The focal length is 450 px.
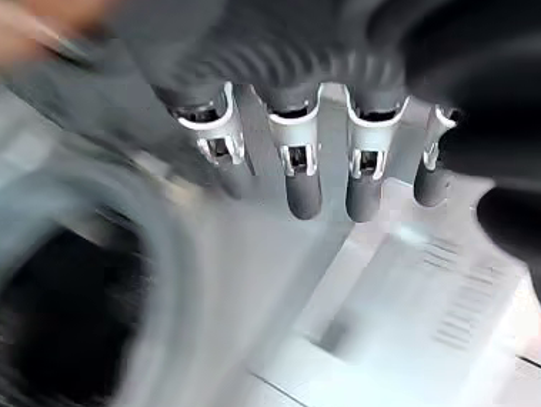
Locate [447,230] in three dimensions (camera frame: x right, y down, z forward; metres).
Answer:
(0.107, 0.016, 0.259)

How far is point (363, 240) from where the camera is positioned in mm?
276

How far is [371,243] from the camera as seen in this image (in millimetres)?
273

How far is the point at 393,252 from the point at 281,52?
20.5 centimetres

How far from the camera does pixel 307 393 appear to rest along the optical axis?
0.829ft

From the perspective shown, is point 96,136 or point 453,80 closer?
point 453,80

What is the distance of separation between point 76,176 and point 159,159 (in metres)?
0.089

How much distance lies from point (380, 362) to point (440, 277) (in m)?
0.062

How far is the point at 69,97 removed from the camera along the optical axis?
0.379 meters

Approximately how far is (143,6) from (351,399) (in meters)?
0.223

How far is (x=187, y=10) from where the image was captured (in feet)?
0.272

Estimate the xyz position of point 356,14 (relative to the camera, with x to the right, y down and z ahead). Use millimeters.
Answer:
(12, -26, 66)

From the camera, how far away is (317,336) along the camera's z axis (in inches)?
10.39

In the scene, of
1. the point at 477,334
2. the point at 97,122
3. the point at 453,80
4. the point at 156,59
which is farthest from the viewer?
the point at 97,122

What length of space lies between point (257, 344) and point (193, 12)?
228 millimetres

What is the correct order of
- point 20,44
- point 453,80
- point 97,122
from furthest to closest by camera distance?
point 97,122 > point 20,44 > point 453,80

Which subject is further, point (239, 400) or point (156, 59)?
point (239, 400)

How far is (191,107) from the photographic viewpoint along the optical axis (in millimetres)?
129

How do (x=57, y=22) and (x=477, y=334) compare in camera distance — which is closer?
(x=57, y=22)

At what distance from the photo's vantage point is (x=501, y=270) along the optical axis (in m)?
0.238

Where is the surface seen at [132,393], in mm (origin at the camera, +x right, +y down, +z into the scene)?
(-91, 126, 297)

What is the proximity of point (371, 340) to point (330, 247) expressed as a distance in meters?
0.065

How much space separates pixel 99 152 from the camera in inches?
15.57
